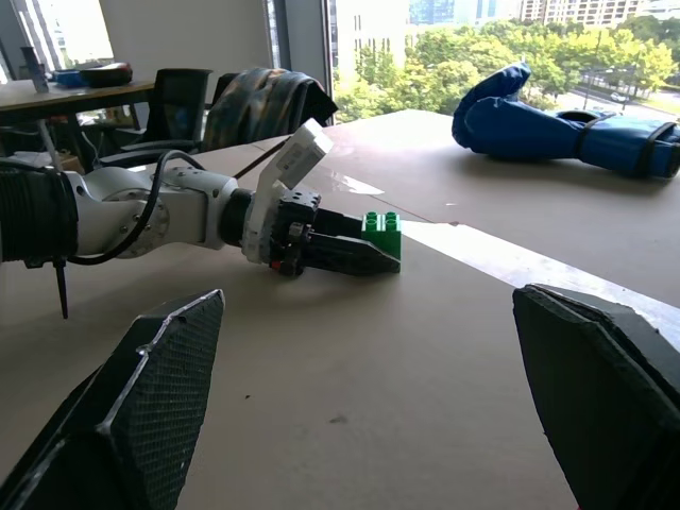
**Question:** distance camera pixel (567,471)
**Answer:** 0.078 m

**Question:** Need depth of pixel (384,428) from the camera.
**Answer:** 0.214 m

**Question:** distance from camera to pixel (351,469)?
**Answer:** 0.196 m

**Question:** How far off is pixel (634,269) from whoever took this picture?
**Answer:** 0.320 m

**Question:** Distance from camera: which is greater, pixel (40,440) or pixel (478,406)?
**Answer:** pixel (478,406)

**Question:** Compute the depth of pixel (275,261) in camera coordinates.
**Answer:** 0.340 m

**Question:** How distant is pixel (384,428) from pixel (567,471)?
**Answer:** 0.145 m

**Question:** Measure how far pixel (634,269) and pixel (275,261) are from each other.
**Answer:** 0.278 m

